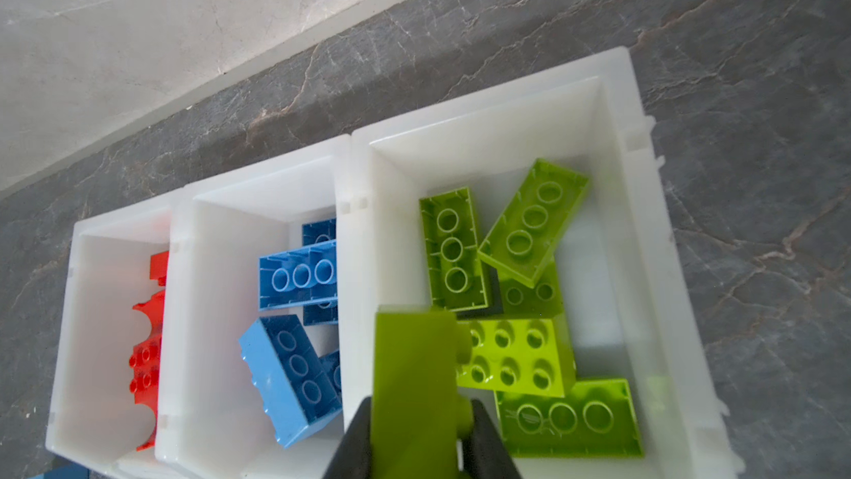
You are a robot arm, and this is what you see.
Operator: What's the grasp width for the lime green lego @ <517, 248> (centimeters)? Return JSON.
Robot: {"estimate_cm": 3.2}
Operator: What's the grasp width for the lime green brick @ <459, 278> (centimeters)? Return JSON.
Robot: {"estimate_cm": 2.9}
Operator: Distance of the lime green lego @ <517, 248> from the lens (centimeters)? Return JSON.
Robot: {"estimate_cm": 17.8}
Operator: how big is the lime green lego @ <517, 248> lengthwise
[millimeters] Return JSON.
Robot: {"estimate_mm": 62}
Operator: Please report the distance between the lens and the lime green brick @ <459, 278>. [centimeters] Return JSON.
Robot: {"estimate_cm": 18.8}
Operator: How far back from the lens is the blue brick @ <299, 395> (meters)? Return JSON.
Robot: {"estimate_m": 0.179}
